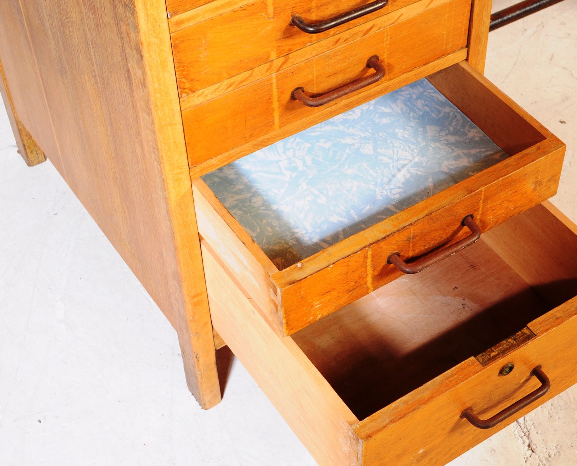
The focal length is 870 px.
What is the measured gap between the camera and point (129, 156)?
3.87 feet

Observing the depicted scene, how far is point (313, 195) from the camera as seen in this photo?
1269 millimetres

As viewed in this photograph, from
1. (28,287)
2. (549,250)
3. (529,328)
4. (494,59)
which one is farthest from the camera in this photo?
(494,59)

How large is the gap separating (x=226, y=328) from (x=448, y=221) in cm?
39

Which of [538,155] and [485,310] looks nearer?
[538,155]

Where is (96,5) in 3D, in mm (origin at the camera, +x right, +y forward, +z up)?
(-225, 1031, 267)

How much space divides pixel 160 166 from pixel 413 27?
406 mm

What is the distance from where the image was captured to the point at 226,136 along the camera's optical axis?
1.12 metres

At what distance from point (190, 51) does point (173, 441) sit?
72 cm

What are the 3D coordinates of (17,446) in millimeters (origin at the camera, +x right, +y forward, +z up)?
(-449, 1442, -354)

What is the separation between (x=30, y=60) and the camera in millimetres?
1425

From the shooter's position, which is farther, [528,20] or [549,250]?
[528,20]

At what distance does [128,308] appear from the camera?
5.37ft

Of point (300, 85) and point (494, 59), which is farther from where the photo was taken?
point (494, 59)

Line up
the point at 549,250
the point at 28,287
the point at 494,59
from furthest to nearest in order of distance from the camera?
the point at 494,59 → the point at 28,287 → the point at 549,250

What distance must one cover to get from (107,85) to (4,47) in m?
0.53

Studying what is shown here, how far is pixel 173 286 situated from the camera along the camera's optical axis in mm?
1288

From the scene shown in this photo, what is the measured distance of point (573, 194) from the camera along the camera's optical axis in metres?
1.79

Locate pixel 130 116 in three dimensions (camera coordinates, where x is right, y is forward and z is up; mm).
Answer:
(-199, 1100, 146)

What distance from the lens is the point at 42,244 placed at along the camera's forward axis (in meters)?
1.74

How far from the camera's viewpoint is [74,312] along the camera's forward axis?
64.2 inches

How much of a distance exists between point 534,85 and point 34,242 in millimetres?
1172

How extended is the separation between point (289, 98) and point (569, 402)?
2.42 feet
